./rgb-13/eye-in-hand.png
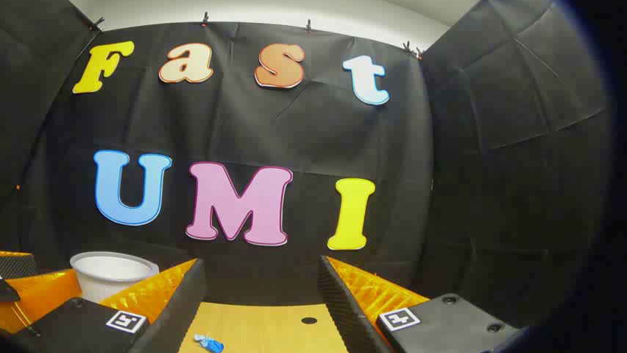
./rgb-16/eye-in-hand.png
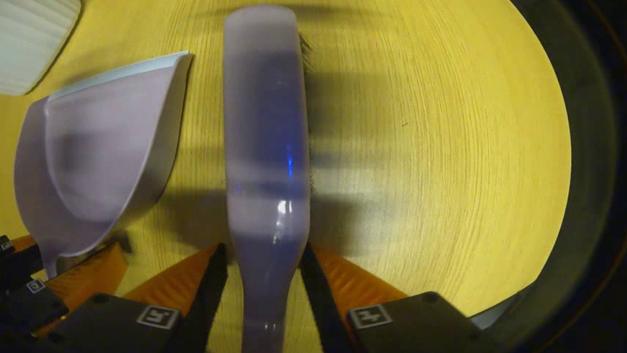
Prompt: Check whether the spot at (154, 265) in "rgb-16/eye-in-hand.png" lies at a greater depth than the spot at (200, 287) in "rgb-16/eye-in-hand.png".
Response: Yes

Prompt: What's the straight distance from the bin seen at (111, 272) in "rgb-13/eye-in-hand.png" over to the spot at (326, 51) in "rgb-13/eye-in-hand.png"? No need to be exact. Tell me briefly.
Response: About 122 cm, straight-line.

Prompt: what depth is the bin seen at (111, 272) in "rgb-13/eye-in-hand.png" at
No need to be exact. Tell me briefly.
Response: Depth: 39 cm.

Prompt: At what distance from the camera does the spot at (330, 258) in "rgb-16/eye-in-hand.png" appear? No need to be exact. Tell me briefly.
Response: About 13 cm.

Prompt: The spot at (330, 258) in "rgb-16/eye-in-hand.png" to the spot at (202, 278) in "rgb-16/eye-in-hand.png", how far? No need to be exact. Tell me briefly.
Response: Looks like 7 cm.

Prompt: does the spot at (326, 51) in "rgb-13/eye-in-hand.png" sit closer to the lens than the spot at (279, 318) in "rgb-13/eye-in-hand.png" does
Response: No

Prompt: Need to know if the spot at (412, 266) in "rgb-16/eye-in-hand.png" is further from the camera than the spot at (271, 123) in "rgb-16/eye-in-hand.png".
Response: Yes

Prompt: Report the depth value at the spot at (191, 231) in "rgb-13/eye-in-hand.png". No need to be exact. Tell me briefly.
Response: Maybe 66 cm.

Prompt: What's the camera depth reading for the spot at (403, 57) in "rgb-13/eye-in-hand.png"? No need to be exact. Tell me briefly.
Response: Depth: 102 cm.

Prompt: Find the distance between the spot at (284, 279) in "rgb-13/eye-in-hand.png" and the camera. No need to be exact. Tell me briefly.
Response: Maybe 75 cm.

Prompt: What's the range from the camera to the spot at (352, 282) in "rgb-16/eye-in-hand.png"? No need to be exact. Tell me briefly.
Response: About 10 cm from the camera.

